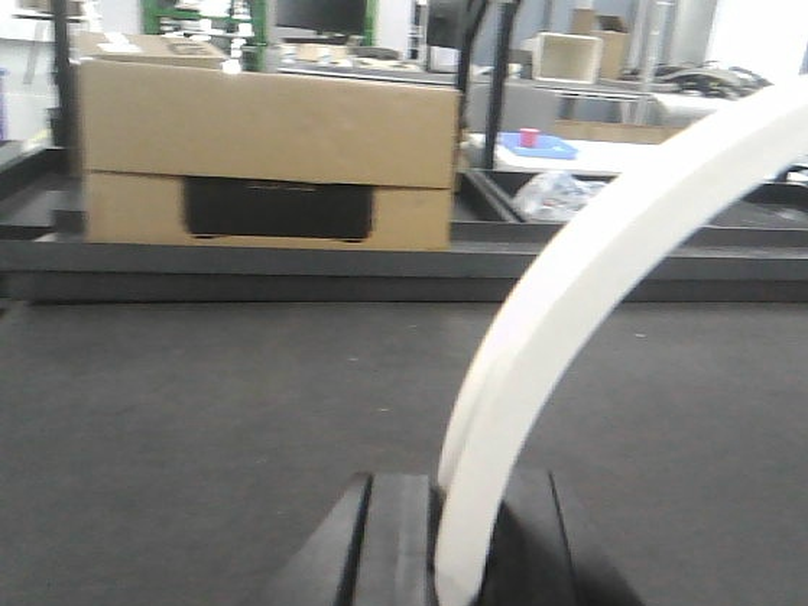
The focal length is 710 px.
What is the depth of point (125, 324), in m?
0.854
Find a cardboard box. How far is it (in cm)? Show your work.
Pixel: (249, 158)
Edge pixels: (85, 150), (453, 167)
Apparent size = sqrt((453 - 85)^2 + (167 - 150)^2) = 368 px
Real size ≈ 44.6 cm
Distance = focal length * real size / apparent size = 710 * 44.6 / 368 = 86.0 cm
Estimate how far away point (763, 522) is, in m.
0.626
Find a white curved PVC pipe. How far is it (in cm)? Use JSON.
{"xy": [708, 165], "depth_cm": 8.5}
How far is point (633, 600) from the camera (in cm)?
8.1
